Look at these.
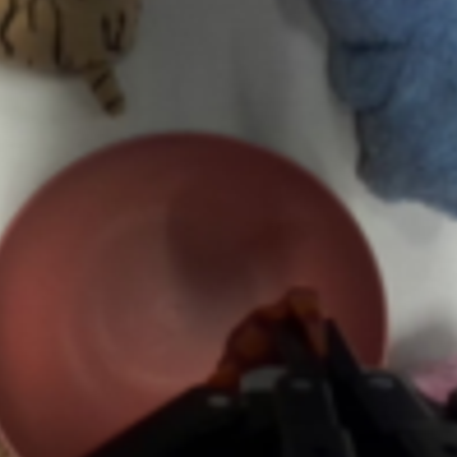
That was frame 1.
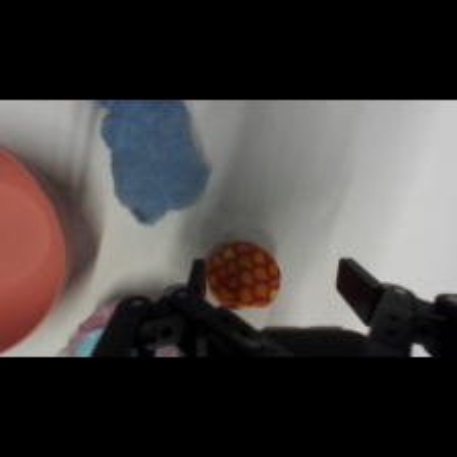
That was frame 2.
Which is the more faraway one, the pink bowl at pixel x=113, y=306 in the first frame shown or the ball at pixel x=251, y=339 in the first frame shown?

the pink bowl

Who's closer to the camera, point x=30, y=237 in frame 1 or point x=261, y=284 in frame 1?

point x=30, y=237 in frame 1

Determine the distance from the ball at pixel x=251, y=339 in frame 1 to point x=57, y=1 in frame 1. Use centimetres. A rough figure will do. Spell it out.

fifteen centimetres

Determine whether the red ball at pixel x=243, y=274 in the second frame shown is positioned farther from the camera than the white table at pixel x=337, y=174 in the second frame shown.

no

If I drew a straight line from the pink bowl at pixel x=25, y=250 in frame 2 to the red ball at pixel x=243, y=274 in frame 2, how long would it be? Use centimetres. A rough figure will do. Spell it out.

twenty centimetres

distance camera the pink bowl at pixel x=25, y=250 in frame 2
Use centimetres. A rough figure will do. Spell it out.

twenty-two centimetres

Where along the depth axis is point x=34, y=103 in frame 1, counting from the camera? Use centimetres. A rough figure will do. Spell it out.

twenty-seven centimetres

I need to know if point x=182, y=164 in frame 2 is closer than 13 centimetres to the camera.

no

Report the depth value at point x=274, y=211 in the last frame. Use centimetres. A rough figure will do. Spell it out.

twenty-five centimetres

